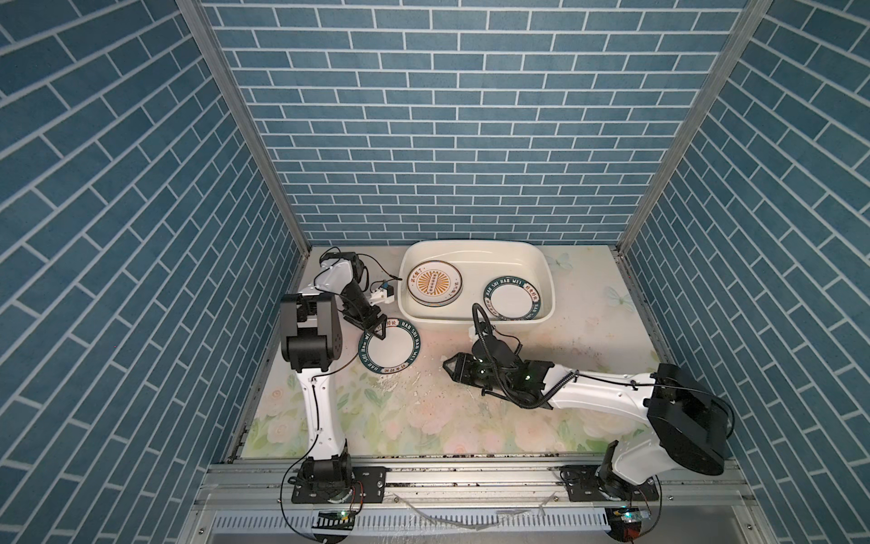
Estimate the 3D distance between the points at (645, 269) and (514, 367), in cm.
76.3
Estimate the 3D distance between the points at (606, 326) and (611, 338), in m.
0.042
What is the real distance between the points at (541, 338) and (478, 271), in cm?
31.0
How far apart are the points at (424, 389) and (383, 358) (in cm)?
14.7
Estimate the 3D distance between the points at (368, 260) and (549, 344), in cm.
57.8
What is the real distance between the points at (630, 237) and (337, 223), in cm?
107.9
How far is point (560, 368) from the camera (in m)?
0.603
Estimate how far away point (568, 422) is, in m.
0.844
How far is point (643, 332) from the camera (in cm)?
102.3
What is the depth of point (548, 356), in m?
0.964
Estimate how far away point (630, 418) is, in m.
0.500
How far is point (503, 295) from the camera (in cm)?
107.8
